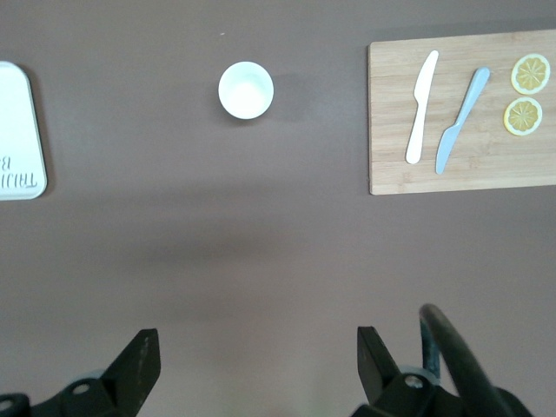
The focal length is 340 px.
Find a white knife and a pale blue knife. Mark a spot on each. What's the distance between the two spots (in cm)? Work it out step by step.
White knife: at (423, 82), depth ≈ 52.0 cm
Pale blue knife: at (481, 76), depth ≈ 51.2 cm
Offset in the image plane ≈ 8.7 cm
Depth offset = 52.0 - 51.2 = 0.8 cm
Total distance = √(offset in the image plane² + depth offset²) = √(8.7² + 0.8²) = 8.7 cm
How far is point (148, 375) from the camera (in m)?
0.14
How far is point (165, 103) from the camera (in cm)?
54.8
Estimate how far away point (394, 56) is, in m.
0.51
